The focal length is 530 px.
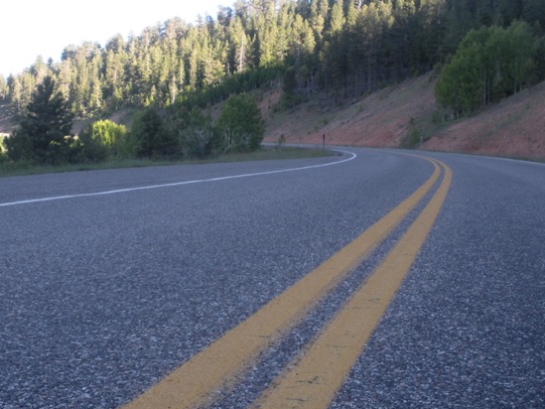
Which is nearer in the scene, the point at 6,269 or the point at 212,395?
the point at 212,395

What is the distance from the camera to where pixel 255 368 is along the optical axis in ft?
6.26

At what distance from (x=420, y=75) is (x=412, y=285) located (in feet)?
256

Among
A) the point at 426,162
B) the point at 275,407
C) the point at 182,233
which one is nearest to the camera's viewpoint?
the point at 275,407

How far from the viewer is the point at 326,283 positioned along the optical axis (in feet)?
10.1

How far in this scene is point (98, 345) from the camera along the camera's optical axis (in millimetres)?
2112

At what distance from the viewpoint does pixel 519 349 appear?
2.18 metres

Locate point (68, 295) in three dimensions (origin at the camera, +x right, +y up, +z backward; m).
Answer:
(-1.05, -0.47, -2.77)

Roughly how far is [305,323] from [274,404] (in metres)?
0.77

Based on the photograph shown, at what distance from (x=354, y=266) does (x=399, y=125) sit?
5949 cm

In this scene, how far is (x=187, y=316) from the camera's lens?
248 cm

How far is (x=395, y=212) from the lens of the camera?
20.4ft

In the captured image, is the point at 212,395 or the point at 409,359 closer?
the point at 212,395

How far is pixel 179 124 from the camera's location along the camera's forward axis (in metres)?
50.3

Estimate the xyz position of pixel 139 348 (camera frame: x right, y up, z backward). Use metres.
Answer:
(-0.51, -0.56, -2.08)

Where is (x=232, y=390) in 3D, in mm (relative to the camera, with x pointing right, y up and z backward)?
(-128, -599, -1743)

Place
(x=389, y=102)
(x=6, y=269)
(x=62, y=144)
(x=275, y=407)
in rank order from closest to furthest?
(x=275, y=407), (x=6, y=269), (x=62, y=144), (x=389, y=102)

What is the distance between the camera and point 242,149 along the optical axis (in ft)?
158

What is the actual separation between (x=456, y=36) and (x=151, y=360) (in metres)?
76.0

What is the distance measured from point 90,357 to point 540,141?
125ft

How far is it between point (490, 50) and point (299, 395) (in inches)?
2322

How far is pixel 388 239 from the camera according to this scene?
454cm

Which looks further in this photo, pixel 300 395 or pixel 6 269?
pixel 6 269
